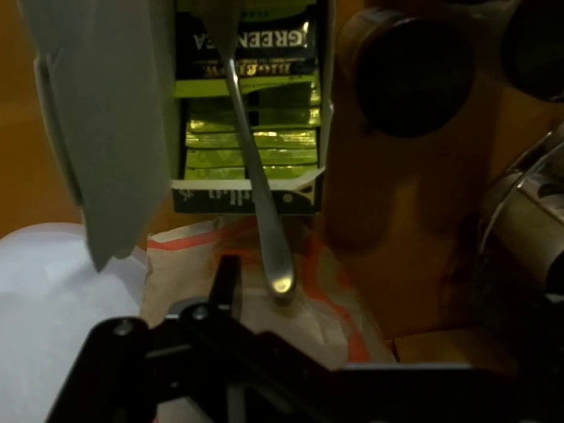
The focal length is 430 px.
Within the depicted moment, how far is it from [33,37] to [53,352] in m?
0.176

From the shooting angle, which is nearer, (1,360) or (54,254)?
(1,360)

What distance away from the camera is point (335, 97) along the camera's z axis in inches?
9.89

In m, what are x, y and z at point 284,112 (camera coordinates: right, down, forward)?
(0.001, -0.049, 0.213)

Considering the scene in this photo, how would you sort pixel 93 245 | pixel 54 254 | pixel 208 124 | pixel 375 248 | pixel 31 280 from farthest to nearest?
pixel 375 248 > pixel 54 254 > pixel 31 280 > pixel 208 124 > pixel 93 245

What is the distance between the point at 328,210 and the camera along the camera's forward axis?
0.288 metres

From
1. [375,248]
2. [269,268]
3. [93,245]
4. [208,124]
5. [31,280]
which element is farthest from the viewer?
[375,248]

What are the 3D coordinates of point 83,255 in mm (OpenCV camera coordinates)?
(-125, 28, 270)

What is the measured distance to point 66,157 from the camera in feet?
0.299

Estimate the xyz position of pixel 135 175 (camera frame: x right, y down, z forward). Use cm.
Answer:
(-4.8, -1.2, 14.1)

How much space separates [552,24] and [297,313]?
14.9 centimetres

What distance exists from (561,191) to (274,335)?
0.203m

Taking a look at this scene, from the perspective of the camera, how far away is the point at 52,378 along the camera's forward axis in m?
0.198

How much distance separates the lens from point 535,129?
0.263 m

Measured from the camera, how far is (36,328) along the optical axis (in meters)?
0.216

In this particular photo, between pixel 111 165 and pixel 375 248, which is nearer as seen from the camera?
pixel 111 165

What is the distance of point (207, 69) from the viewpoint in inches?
7.70

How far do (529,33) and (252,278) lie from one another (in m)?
0.152

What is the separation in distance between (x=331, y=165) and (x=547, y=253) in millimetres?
126

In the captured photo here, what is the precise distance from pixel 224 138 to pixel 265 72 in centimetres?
3.9

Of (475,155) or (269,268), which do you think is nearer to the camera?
(269,268)

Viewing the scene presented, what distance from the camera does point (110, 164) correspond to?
117mm

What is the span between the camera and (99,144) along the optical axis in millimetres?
109
